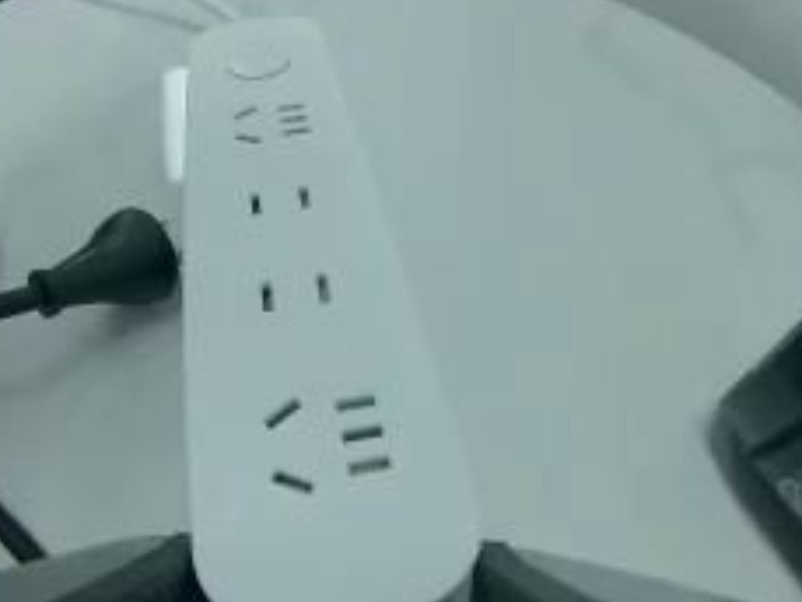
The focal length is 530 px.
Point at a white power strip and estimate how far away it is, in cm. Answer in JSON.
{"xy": [334, 519], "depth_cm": 8.5}
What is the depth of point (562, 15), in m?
0.274
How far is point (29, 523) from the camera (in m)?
0.113
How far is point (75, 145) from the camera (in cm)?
19.6
